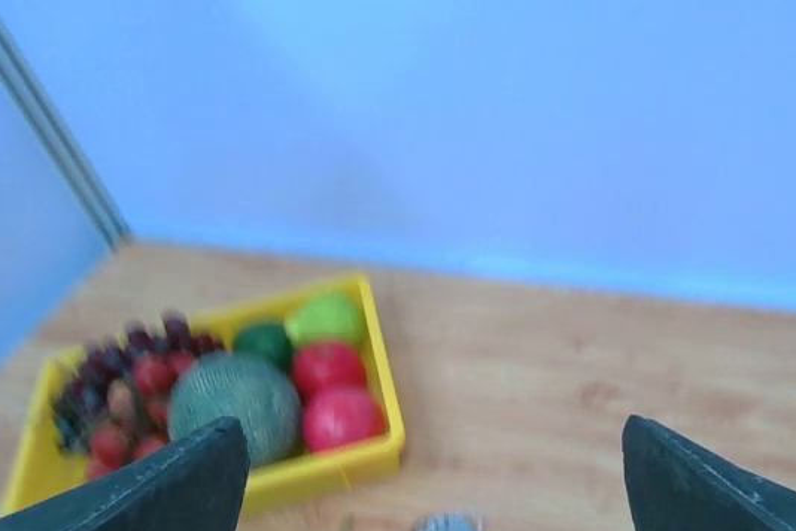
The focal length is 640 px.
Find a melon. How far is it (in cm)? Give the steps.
Pixel: (233, 385)
Endpoints: (176, 385), (298, 425)
Apparent span = √((298 − 176)² + (425 − 385)²) = 128 px
Physical span ≈ 11.3 cm
Distance = focal length × physical span ÷ apparent span = 640 × 11.3 ÷ 128 = 56.5 cm
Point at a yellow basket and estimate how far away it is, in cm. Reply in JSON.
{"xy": [48, 472], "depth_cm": 63.7}
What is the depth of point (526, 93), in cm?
61.9
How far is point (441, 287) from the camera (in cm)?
78.8
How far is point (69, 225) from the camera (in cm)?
93.2
